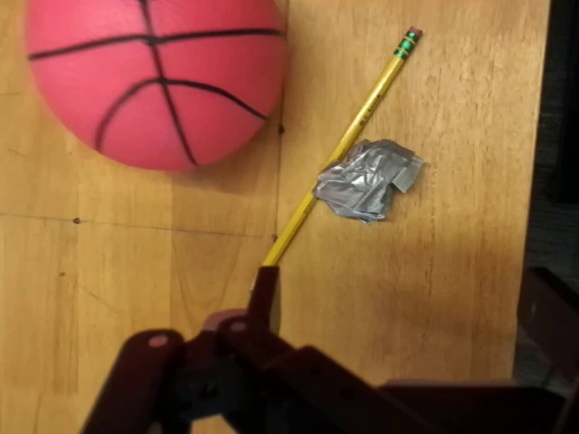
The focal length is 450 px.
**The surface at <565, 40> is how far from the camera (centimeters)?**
100cm

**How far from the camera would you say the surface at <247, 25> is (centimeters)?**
20cm

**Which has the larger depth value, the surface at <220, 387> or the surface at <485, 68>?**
the surface at <485, 68>

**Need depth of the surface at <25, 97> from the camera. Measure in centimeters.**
34cm

